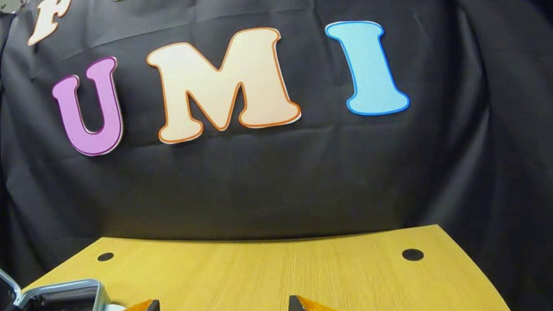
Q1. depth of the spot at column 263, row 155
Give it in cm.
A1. 63.7cm or so.

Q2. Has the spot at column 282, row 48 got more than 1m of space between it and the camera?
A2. No.

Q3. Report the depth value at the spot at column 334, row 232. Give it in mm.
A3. Close to 662mm.

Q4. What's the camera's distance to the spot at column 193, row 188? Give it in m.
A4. About 0.645m.

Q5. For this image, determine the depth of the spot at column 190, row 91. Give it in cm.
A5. Somewhere near 61.9cm.

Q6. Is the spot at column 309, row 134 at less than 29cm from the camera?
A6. No.

